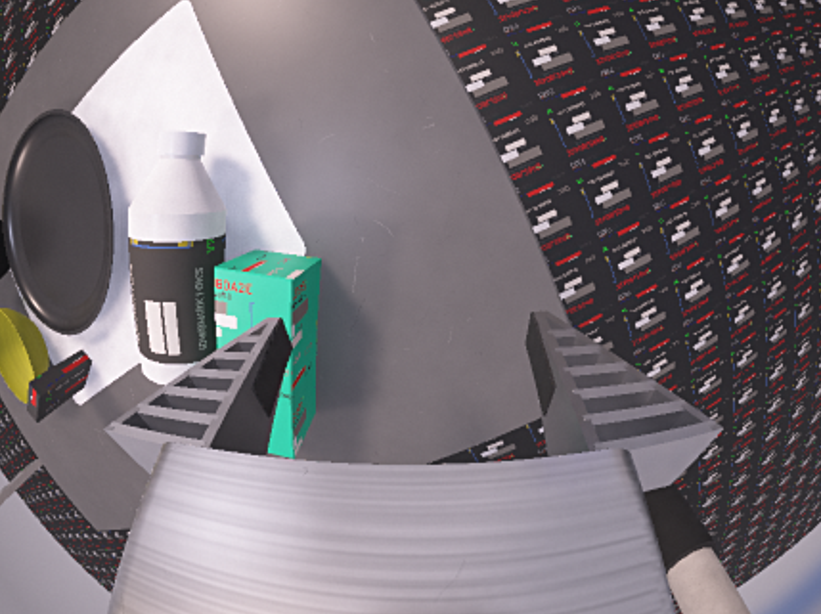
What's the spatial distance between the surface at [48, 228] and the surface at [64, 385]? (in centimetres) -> about 14cm
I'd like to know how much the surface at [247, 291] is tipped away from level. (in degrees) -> about 0 deg
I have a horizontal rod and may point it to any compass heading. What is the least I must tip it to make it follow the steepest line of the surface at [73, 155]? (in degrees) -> about 1 deg
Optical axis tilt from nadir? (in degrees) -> about 19 deg
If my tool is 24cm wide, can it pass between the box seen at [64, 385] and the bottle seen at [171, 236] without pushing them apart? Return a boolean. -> false
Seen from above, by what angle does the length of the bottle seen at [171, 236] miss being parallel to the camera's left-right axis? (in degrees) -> about 83 deg
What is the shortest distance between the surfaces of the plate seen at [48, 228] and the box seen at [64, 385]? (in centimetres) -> about 2cm
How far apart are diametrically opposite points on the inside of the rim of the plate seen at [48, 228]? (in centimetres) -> about 19cm
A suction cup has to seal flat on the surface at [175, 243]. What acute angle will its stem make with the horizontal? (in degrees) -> about 54 deg
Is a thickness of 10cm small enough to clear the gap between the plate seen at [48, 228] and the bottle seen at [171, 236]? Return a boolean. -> false
